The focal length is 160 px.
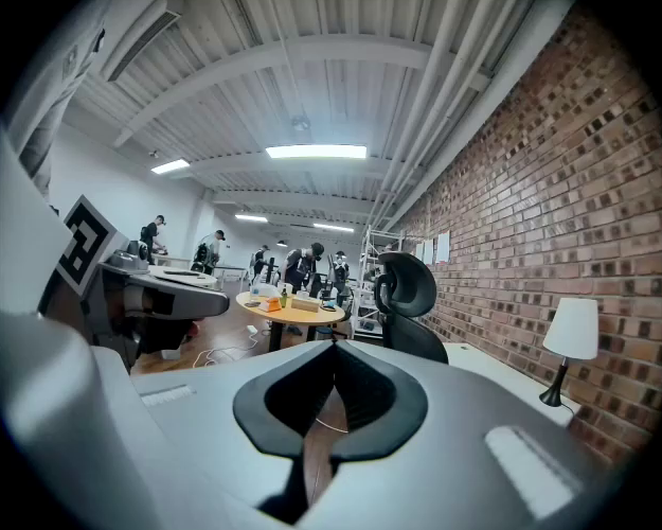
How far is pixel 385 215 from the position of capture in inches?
145.40

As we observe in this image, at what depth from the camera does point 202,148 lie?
2.170 metres

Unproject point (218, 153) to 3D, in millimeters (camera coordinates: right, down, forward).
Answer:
(-2188, -2160, 2355)

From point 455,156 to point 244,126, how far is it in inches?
108.69

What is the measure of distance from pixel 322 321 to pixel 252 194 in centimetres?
436.0

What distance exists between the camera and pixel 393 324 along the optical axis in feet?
1.419

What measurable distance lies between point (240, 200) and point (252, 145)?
2254 mm

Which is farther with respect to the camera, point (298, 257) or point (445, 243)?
point (298, 257)

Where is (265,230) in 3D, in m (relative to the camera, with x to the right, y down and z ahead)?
(-2.142, -1.120, 4.948)

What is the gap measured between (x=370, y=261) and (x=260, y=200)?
3396 mm

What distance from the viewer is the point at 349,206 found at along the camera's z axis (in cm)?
382.5

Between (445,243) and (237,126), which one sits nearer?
(445,243)

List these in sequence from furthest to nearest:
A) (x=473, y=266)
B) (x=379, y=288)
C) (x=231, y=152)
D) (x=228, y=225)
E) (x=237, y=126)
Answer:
1. (x=228, y=225)
2. (x=231, y=152)
3. (x=237, y=126)
4. (x=473, y=266)
5. (x=379, y=288)

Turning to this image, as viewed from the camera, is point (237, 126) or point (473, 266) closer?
point (473, 266)

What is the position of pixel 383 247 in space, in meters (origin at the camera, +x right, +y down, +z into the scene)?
(1.077, -0.356, 3.143)

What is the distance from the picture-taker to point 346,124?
1.657 meters

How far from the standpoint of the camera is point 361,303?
2.624 m

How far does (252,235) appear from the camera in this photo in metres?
4.876

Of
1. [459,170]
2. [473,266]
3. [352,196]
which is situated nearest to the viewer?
[473,266]

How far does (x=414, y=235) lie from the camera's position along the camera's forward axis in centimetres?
211.0

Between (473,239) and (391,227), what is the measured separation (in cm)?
279.8

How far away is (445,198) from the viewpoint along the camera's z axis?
133.9 centimetres

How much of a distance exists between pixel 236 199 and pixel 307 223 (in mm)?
2219
